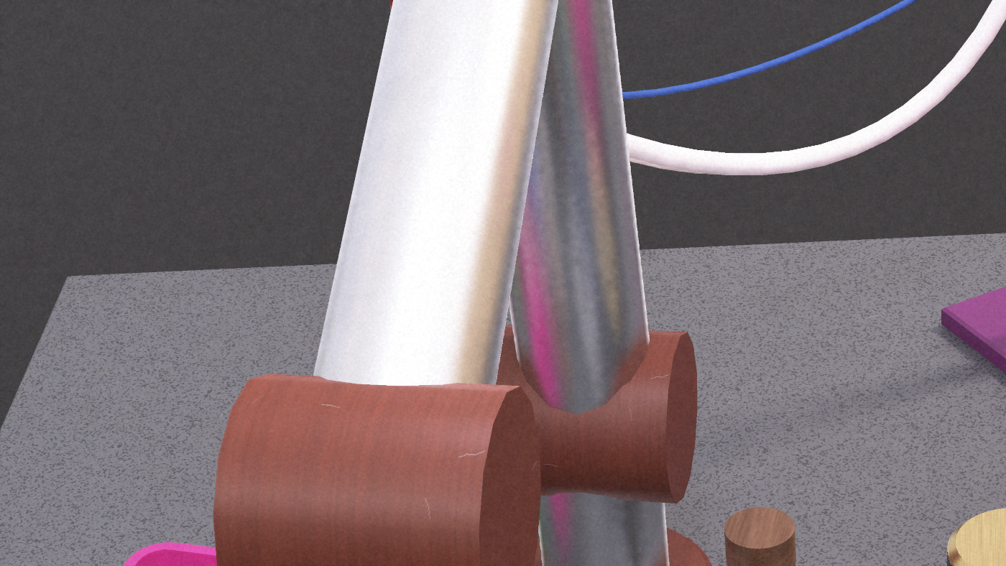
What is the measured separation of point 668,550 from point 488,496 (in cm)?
54.1

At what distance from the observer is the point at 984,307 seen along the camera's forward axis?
1.63m

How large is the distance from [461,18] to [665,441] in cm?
34.1

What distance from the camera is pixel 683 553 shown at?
4.598 ft

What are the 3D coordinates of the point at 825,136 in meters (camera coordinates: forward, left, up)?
(3.206, -0.406, 0.184)

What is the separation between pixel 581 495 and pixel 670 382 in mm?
81

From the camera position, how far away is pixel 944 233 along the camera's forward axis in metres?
2.97

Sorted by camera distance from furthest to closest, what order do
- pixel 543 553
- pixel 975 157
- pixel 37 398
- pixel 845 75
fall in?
pixel 845 75 > pixel 975 157 > pixel 37 398 > pixel 543 553

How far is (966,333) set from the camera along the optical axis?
161.6 centimetres

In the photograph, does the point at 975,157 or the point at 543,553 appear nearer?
the point at 543,553

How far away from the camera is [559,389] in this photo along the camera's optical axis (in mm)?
1287

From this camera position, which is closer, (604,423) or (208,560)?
(604,423)

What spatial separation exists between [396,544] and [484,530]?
1.21 inches

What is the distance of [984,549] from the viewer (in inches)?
48.63

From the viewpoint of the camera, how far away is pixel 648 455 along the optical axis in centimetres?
128.7

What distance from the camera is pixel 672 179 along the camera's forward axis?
3.15 m

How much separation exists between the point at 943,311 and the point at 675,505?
25.1 cm

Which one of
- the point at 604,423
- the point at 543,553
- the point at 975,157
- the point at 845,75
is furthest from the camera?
the point at 845,75

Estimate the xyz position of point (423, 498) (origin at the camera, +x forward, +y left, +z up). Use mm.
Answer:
(874, 27, -74)

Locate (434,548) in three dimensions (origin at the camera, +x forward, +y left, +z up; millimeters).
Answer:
(874, 23, -91)

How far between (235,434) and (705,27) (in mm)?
2680

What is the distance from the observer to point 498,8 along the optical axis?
102.0cm

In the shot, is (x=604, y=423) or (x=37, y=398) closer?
(x=604, y=423)
